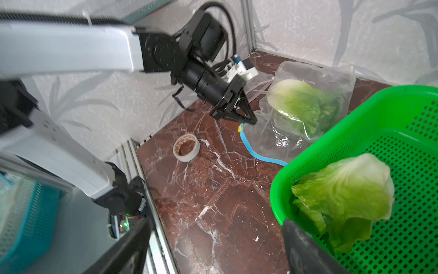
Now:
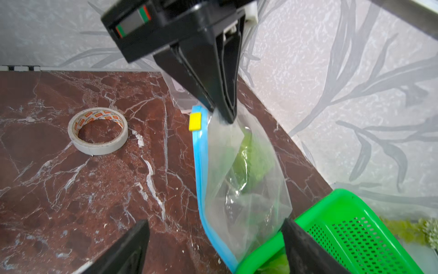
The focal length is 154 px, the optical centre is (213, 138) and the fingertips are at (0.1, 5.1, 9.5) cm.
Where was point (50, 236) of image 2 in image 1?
[187, 200]
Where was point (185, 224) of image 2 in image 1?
[249, 176]
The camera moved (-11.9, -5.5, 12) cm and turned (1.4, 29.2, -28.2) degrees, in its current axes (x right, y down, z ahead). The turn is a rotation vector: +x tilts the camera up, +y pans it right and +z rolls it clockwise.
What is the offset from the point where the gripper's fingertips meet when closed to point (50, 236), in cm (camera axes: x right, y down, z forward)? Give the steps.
Same point in image 1: (187, 200)
Lens distortion: small
Corrected for the turn = (187, 200) rotated by (-1.4, -29.2, 28.2) degrees = (50, 176)
Disparity in y = 176 − 236 = -60 px
Pixels from centre = 176 − 138 = 38 px
Depth = (focal length × move down − pixels from centre × move ahead) / disparity = (154 × (-5.5) − 38 × 12) / (-60) = (-847 − 456) / (-60) = -1303 / (-60) = 21.7 cm
Right of the camera ≈ -23.1 cm
Down from the camera ≈ 13.0 cm
From the fingertips = (right, down, depth) − fingertips = (-23.1, 13.0, 21.7) − (0.1, 5.1, 9.5) = (-23.2, 7.9, 12.2) cm
Between the fingers? no
